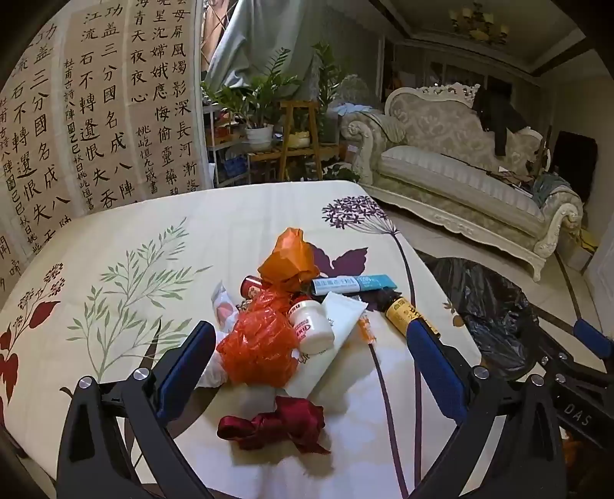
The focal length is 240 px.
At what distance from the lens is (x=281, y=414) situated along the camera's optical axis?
11.7 centimetres

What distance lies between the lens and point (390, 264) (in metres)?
0.267

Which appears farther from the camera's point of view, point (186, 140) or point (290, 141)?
point (290, 141)

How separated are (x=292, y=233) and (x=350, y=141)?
1.630 metres

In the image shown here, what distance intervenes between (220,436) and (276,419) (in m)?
0.039

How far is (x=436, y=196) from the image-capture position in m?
1.363

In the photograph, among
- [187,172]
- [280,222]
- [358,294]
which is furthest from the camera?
[187,172]

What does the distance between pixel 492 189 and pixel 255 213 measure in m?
1.484

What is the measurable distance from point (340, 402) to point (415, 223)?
1636 mm

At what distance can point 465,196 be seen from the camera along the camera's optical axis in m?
1.211

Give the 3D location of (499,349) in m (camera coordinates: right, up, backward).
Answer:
(0.315, -0.151, -0.273)

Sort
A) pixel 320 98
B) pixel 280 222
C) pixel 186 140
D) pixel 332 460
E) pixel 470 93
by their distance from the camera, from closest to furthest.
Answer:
pixel 332 460
pixel 280 222
pixel 186 140
pixel 320 98
pixel 470 93

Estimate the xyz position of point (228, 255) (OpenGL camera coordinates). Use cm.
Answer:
(-10.0, 0.3, -27.5)

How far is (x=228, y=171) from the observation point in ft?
4.441

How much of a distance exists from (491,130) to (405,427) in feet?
7.164

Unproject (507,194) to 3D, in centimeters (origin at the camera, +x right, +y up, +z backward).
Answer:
(124.3, 39.9, -105.5)

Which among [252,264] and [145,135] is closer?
[252,264]

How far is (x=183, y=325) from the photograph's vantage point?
0.193m

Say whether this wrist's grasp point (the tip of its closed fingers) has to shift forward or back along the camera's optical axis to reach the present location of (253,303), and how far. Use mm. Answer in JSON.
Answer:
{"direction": "forward", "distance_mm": 34}

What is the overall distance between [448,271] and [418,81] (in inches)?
210.08

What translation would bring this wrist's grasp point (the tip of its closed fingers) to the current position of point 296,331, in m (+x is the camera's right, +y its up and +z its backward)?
(-0.009, -0.012, -0.015)

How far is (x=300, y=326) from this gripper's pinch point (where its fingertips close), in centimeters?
2.1

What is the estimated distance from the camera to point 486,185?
1.126 m

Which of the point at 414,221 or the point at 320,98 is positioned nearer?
the point at 320,98

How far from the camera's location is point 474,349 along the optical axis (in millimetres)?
171

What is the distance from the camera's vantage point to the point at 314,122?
1.120m

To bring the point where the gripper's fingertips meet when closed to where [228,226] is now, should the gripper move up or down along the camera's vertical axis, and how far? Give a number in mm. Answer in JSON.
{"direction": "up", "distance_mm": 81}
